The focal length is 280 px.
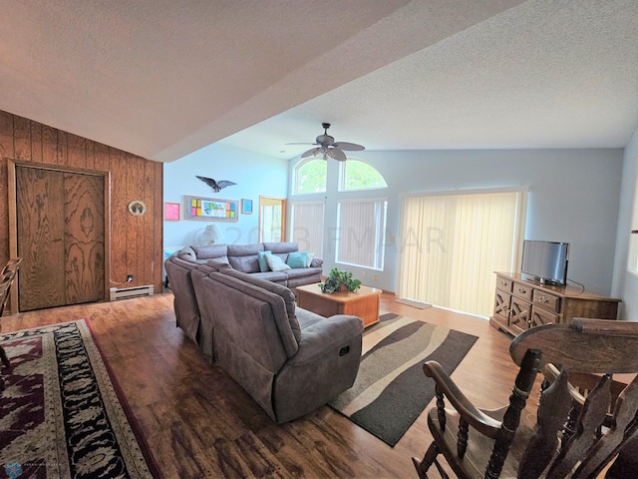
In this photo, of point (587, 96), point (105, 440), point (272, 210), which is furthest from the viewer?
point (272, 210)

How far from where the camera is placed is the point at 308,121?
405 centimetres

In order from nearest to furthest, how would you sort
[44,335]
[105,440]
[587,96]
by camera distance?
[105,440] → [587,96] → [44,335]

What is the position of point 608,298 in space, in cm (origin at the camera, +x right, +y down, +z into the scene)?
(271, 56, 262)

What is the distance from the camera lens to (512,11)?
4.41ft

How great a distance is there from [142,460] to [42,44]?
252cm

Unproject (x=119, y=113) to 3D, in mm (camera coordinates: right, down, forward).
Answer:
(-1915, -1208, 2686)

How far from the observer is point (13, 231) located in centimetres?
350

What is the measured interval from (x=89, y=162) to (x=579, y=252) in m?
6.60

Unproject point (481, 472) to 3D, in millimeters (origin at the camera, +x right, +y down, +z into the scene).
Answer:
(557, 796, 958)

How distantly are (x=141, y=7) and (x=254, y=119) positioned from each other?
1180mm

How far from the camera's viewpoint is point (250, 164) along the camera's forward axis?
255 inches

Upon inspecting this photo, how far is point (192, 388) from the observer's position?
2129 mm

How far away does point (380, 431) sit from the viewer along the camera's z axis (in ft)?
5.77

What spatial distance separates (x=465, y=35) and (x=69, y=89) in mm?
3012

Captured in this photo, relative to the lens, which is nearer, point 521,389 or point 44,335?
point 521,389

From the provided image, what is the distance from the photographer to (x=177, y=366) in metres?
2.44

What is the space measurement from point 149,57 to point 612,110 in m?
3.38

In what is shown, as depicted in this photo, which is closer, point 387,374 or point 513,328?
point 387,374

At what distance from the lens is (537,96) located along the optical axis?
2131mm

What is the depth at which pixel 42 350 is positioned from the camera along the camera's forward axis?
2590 mm

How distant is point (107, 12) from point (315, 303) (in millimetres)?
3156
